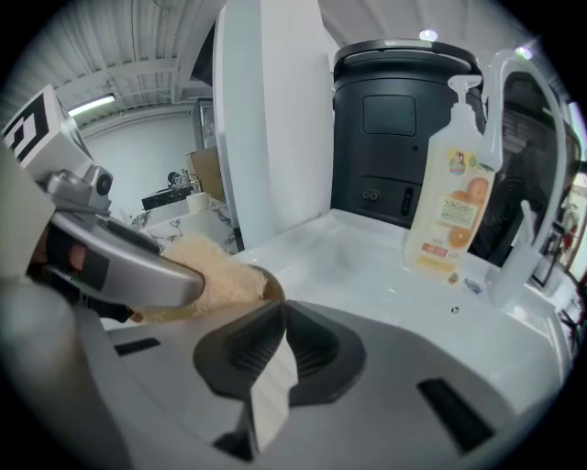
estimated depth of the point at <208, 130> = 146 centimeters
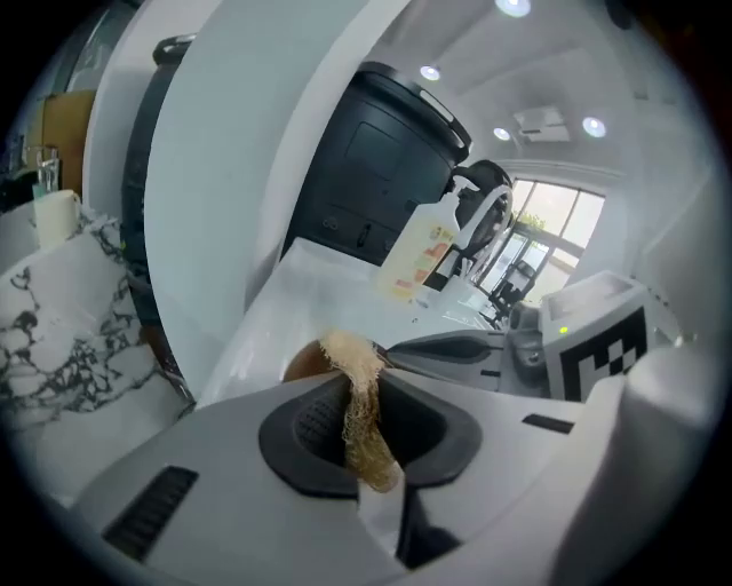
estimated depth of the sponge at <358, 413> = 9 centimeters
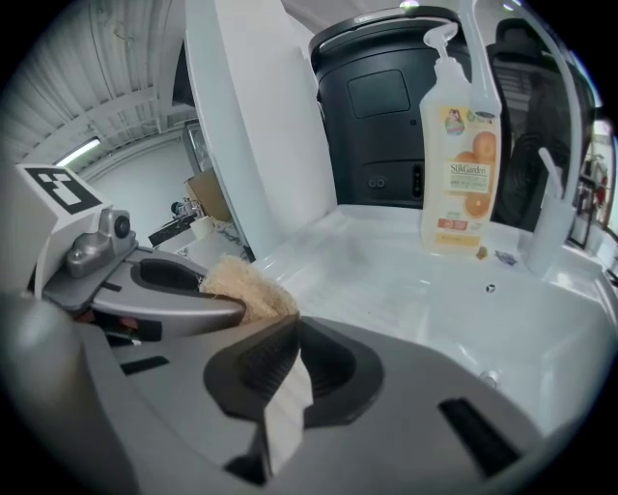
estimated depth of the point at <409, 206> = 36 centimeters
